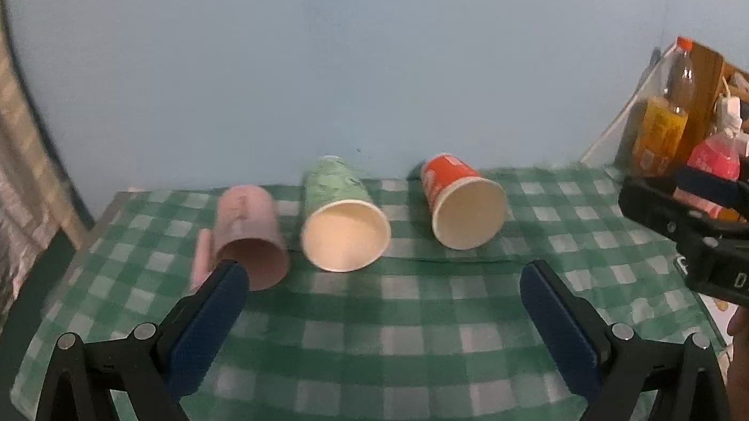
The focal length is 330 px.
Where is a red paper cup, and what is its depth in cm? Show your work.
Location: (466, 204)
Edges: (429, 207), (504, 191)
Size in pixels = sqrt((504 - 429)**2 + (207 - 191)**2) = 77 px
Real size ~ 8.2 cm
Distance from the camera = focal length * real size / size in pixels = 330 * 8.2 / 77 = 35.1 cm
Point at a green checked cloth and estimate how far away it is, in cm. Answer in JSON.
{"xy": [406, 375], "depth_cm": 23.1}
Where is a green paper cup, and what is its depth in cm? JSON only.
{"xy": [344, 233], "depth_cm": 34.6}
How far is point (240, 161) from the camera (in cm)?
43.1
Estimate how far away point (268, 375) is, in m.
0.222
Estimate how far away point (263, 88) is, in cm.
38.2
